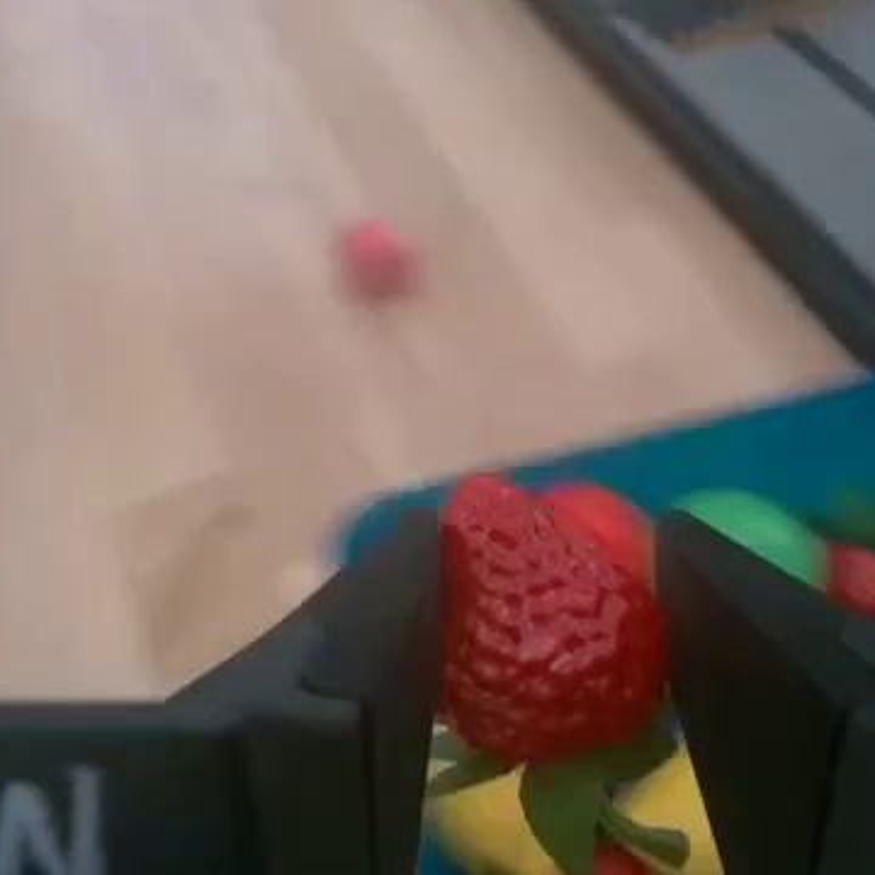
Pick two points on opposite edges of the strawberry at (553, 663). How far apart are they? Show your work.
Actual size ≈ 2.9 cm
Opposite edges: (551, 512), (555, 758)
Size in pixels = √((555 - 551)² + (758 - 512)²) = 246 px
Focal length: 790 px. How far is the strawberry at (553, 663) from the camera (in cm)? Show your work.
Depth = focal length · actual size / size in pixels = 790 · 2.9 / 246 = 9.3 cm
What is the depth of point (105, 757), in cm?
3.4
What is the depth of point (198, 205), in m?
0.386
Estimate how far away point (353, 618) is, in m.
0.073
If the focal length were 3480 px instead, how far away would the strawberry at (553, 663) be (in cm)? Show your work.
Depth = focal length · actual size / size in pixels = 3480 · 2.9 / 246 = 41.0 cm
